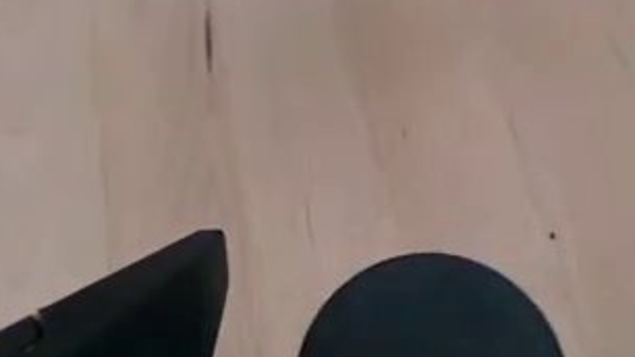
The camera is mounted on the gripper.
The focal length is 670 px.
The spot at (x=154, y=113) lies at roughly ten inches from the camera.
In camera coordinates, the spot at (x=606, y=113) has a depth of nine inches.
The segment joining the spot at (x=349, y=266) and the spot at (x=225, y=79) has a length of three inches.
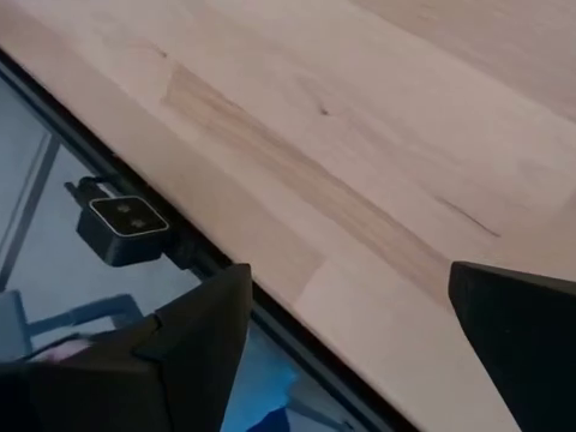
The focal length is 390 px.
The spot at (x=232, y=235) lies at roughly eleven inches from the camera.
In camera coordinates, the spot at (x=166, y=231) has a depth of twelve inches.
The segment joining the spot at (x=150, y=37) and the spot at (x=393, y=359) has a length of twelve inches.
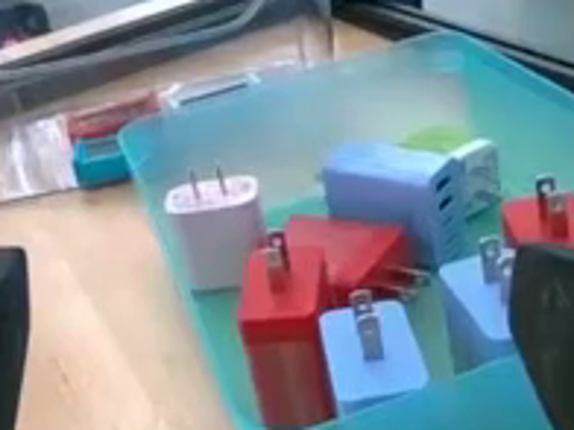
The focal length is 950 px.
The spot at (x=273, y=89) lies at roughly nineteen inches from the camera.
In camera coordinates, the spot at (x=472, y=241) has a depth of seventeen inches.
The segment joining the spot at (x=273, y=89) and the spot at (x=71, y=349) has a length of six inches.
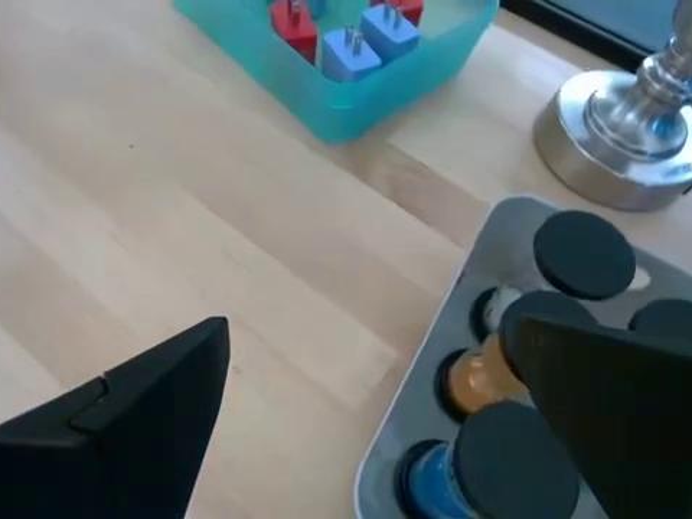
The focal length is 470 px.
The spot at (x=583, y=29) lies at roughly nineteen inches from the camera.
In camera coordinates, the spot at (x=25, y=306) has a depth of eleven inches.
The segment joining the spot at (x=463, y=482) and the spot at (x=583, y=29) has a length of nineteen inches.
